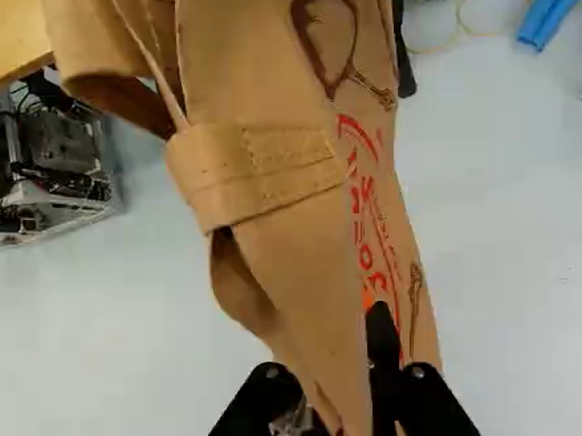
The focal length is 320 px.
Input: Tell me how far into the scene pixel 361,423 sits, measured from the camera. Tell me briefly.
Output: It's about 0.10 m away.
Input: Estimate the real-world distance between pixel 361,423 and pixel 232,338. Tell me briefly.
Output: approx 1.23 m
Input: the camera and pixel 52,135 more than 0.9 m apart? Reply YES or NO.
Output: YES
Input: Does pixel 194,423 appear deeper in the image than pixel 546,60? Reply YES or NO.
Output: YES
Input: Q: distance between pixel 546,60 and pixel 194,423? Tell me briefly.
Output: About 1.85 m apart.
